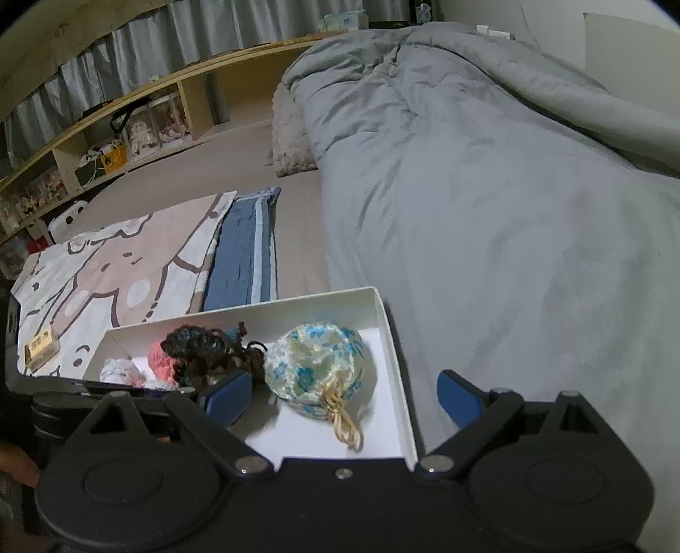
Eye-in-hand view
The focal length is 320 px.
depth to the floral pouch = 9.7 inches.
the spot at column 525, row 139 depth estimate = 10.9 inches.
